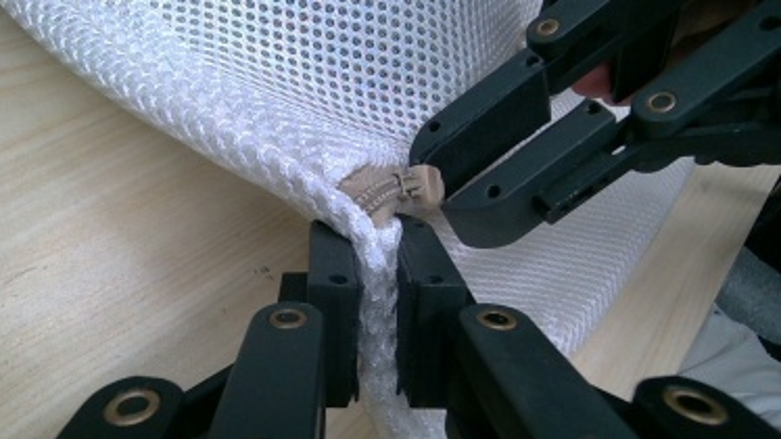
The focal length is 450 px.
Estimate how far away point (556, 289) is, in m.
0.183
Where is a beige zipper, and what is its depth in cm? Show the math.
Location: (379, 193)
Opposite edges: (352, 197), (444, 193)
Apparent span = √((444 − 352)² + (197 − 193)²) = 92 px
Real span ≈ 2.0 cm
Depth = focal length × real span / apparent span = 450 × 2.0 / 92 = 9.8 cm
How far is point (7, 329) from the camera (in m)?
0.129
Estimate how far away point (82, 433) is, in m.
0.055
